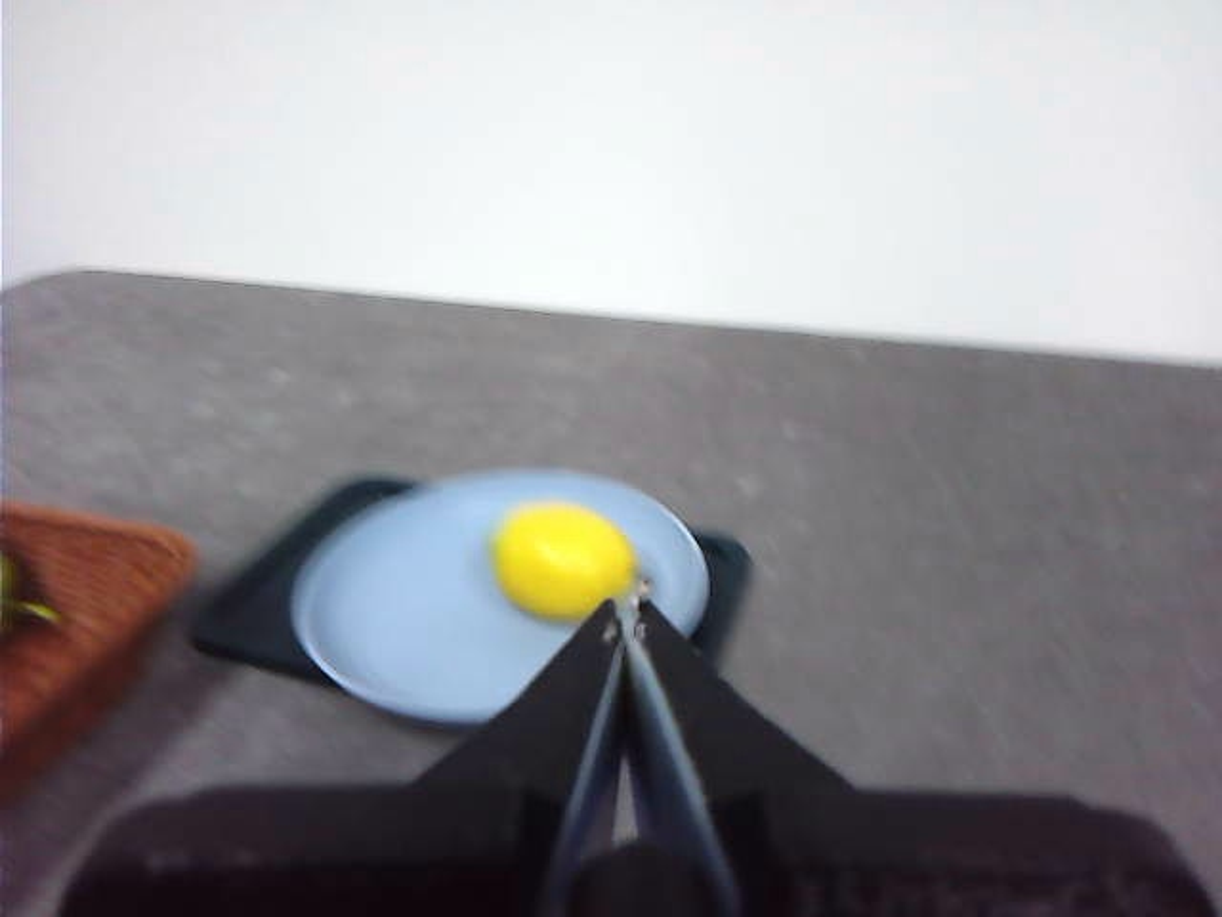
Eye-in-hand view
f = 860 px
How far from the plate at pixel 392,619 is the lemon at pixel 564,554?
10.2 centimeters
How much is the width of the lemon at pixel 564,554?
7.2 centimeters
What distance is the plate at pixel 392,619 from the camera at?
44.0 centimeters
